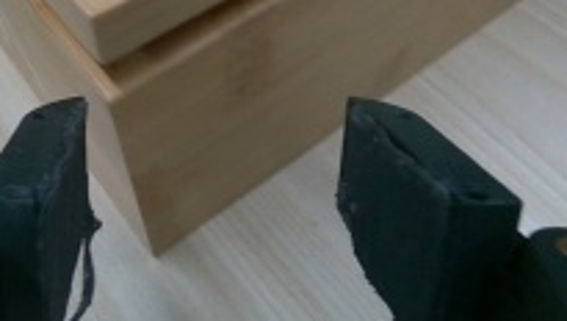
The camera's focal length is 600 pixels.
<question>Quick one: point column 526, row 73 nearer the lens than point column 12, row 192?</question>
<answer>No.</answer>
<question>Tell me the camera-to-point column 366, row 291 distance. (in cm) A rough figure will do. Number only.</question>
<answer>16</answer>
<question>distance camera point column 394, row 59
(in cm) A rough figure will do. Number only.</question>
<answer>18</answer>
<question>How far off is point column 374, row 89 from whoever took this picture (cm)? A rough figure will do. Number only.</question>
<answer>18</answer>
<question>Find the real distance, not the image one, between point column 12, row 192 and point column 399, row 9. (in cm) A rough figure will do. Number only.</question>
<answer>11</answer>
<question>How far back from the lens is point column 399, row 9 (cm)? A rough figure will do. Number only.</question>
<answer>15</answer>
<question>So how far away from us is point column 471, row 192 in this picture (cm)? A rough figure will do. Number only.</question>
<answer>8</answer>
